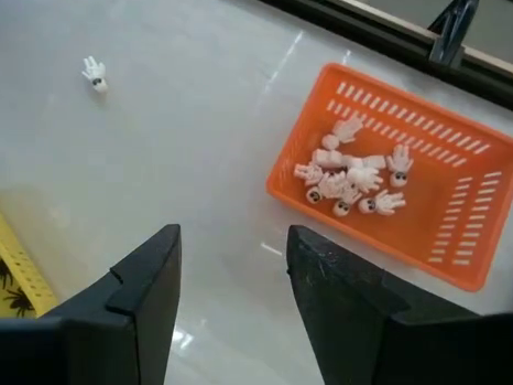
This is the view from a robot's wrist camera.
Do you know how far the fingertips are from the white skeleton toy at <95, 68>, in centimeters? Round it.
27 cm.

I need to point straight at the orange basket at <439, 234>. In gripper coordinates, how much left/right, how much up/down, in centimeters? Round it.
You'd move 17 cm to the right and 8 cm down.

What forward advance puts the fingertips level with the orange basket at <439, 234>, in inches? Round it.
Approx. 6 in.

